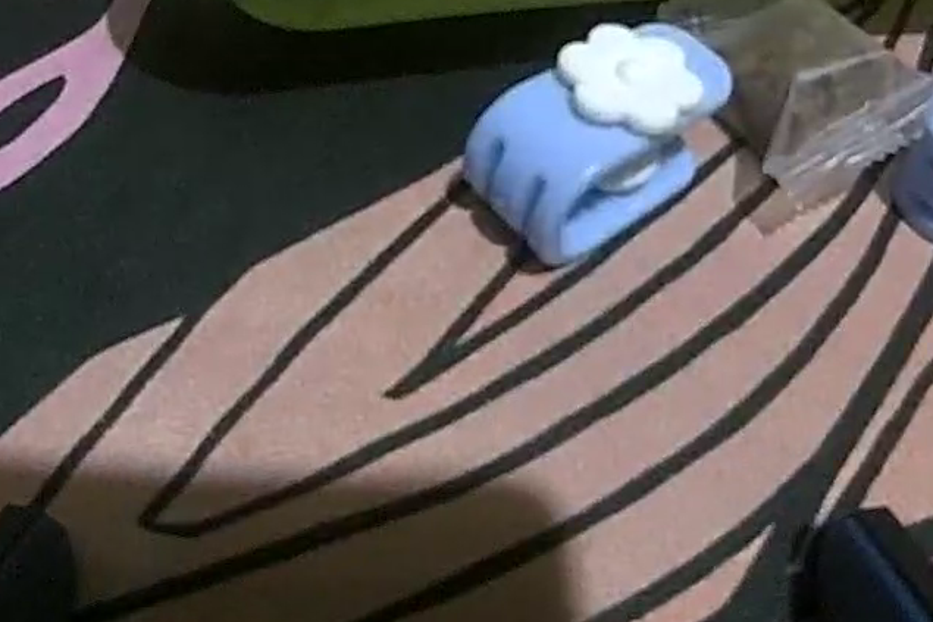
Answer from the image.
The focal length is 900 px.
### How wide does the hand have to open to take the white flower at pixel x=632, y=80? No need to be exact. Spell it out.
two centimetres

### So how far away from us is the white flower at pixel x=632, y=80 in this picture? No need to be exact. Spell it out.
thirteen centimetres

